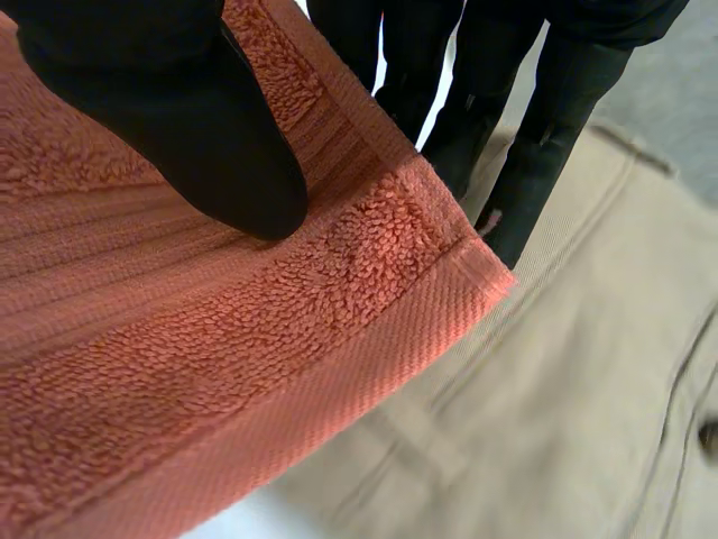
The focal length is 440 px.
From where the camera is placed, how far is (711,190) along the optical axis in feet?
1.62

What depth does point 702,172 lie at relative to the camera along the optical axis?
19.44 inches

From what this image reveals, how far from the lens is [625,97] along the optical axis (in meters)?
0.51

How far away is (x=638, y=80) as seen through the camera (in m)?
0.49

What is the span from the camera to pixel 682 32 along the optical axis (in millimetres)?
463

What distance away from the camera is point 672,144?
1.636 feet
